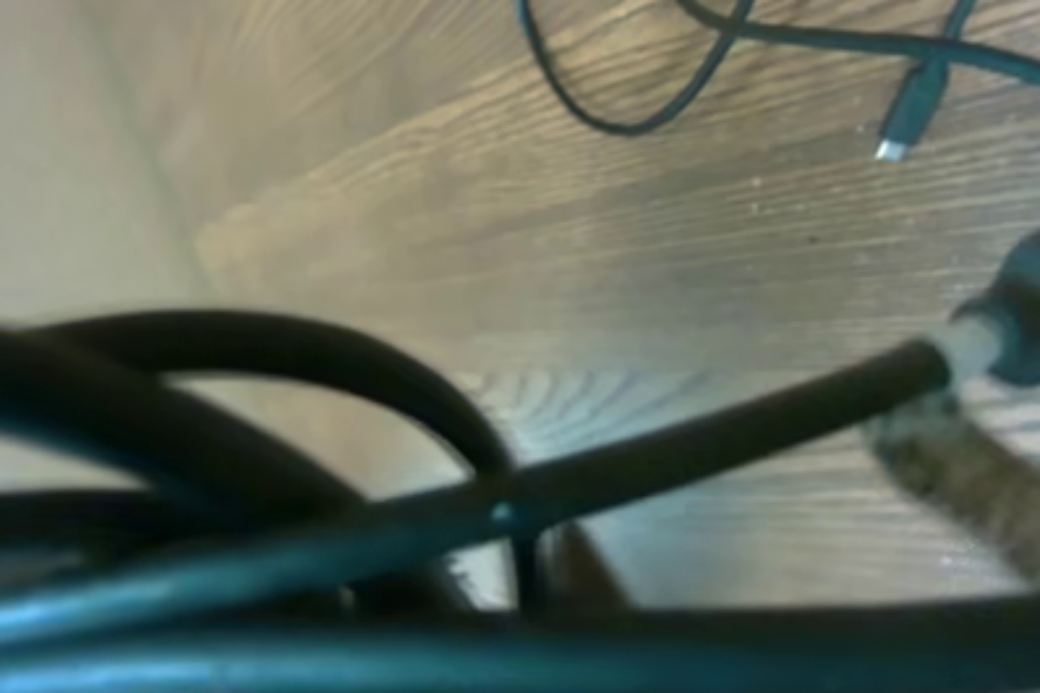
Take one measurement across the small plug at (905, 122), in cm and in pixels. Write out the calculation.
True size ~ 3.6 cm
Opposite edges: (886, 161), (936, 61)
Size in pixels = sqrt((936 - 886)**2 + (161 - 61)**2) = 112 px
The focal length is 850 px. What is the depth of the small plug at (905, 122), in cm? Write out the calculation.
Depth = focal length * true size / size in pixels = 850 * 3.6 / 112 = 27.3 cm
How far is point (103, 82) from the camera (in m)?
0.873
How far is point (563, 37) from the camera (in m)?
0.378
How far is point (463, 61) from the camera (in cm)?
43.8
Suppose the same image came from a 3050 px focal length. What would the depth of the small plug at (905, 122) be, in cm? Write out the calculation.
Depth = focal length * true size / size in pixels = 3050 * 3.6 / 112 = 98.0 cm
